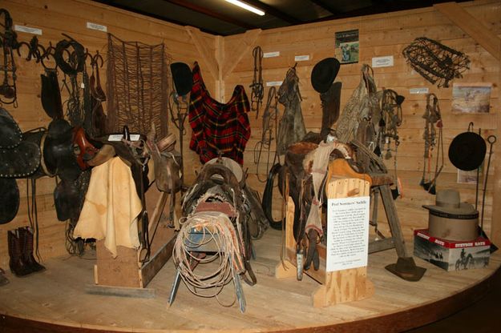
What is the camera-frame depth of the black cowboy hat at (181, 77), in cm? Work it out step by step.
Edge pixels: (178, 61), (185, 95)
Actual size parallel to the image plane ≈ 39.9 cm
Apparent size = √((185 − 178)² + (95 − 61)²) = 35 px
Focal length ≈ 390 px
Distance = focal length × actual size / apparent size = 390 × 39.9 / 35 = 444.6 cm
